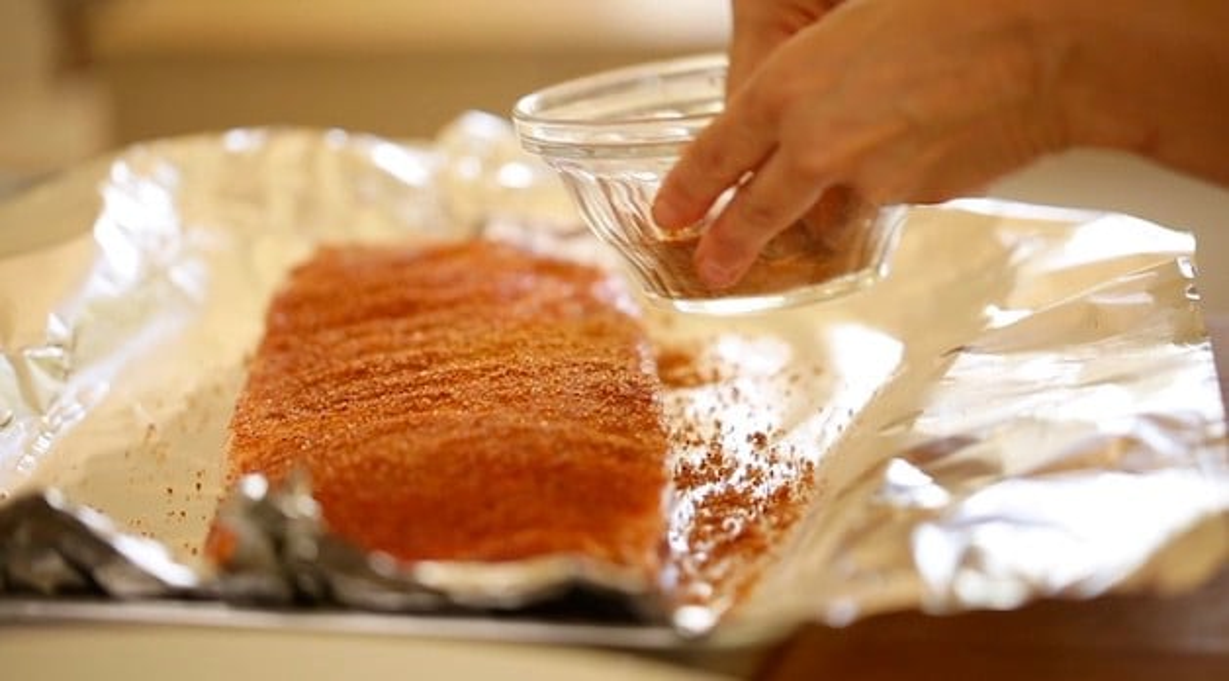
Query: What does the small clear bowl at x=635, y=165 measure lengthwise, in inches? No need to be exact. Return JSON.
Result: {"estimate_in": 4}
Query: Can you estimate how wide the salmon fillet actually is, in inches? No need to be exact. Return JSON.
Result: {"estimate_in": 5}
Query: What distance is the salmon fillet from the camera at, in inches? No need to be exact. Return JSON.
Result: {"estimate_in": 29}
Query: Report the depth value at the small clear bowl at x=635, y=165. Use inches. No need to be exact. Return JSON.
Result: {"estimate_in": 31}
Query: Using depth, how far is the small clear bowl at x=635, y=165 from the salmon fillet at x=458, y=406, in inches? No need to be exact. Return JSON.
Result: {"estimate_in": 4}
